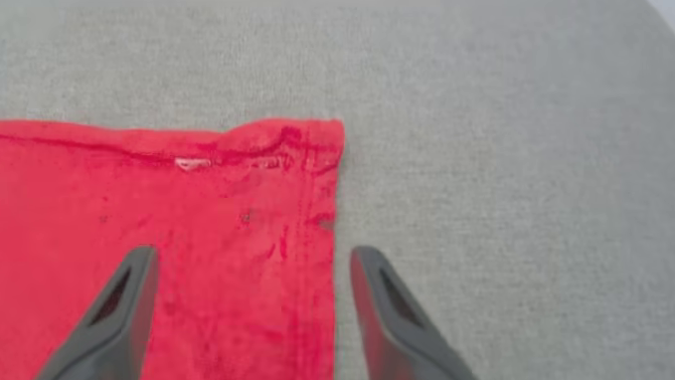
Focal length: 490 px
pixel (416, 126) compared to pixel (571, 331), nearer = pixel (571, 331)
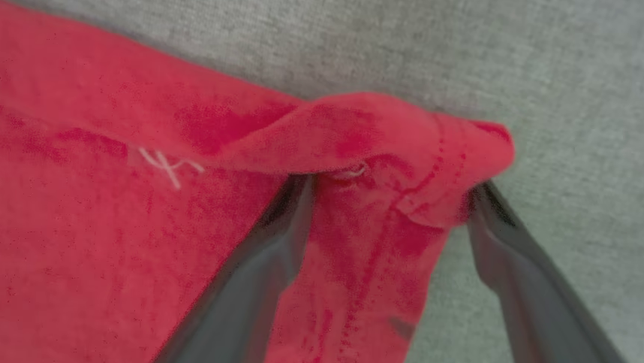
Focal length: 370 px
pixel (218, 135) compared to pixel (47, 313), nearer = pixel (218, 135)
